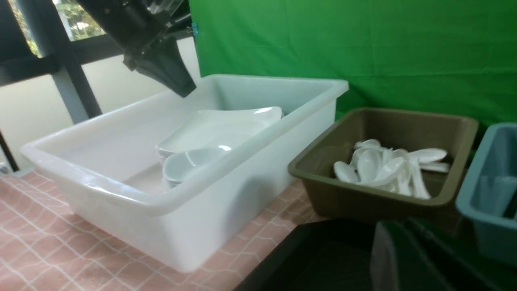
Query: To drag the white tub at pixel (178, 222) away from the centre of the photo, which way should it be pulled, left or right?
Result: left
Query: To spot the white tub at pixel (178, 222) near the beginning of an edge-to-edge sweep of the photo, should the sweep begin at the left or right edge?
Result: left
